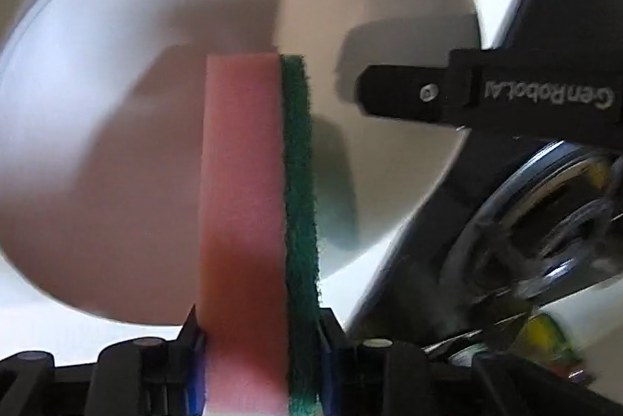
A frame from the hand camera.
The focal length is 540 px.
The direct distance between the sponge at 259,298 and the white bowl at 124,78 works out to 9.0 cm.
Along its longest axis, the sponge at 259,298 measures 9.2 cm.
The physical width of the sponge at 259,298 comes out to 2.8 cm.
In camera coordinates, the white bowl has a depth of 17.1 cm.
